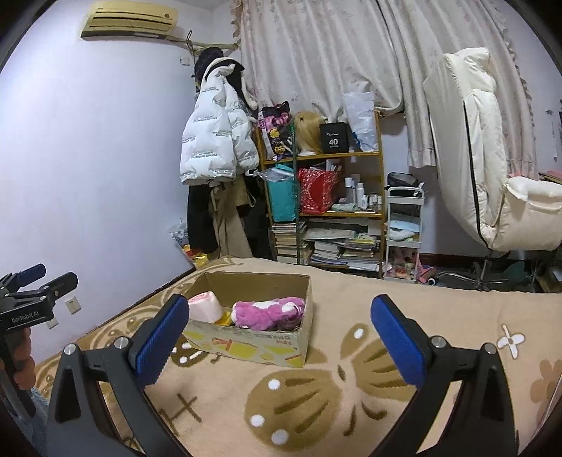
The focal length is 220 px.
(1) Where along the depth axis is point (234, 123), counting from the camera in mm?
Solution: 1091 millimetres
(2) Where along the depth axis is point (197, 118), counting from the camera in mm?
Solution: 996 millimetres
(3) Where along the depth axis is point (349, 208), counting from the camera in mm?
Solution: 1156 millimetres
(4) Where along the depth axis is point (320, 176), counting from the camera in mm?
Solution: 1131 millimetres
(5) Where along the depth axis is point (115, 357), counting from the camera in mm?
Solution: 53 millimetres
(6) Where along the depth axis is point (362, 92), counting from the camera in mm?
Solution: 918 millimetres
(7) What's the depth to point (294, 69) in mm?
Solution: 1112 millimetres
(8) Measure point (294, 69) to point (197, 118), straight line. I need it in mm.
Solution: 706 millimetres
